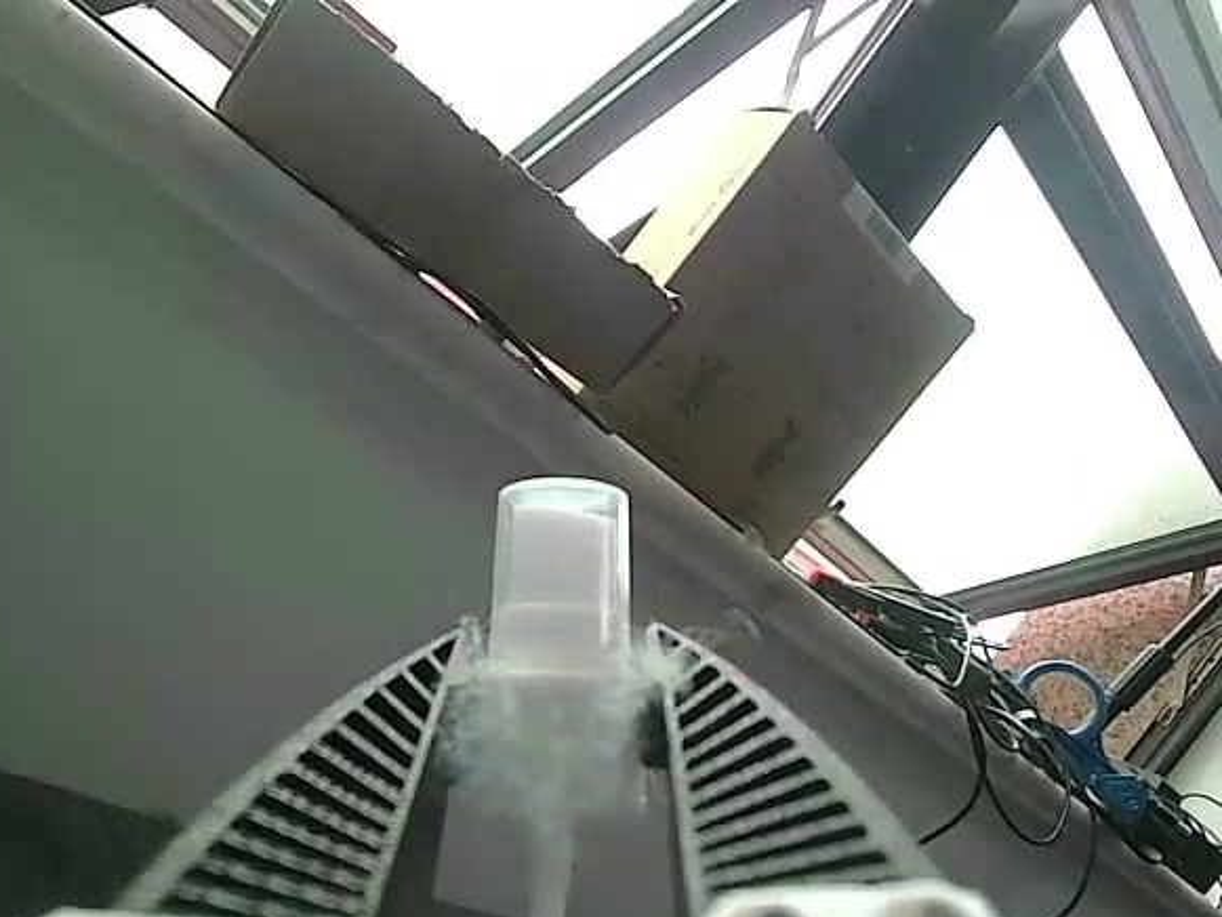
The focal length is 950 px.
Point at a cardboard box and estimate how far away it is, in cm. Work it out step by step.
Position in the image: (812, 331)
Edge pixels: (648, 221), (893, 423)
Size in pixels = sqrt((893 - 648)**2 + (423 - 221)**2) = 318 px
Physical size ~ 20.2 cm
Depth = focal length * physical size / size in pixels = 950 * 20.2 / 318 = 60.3 cm
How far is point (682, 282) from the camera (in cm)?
50.7
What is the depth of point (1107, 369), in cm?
129.2
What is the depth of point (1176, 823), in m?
1.00
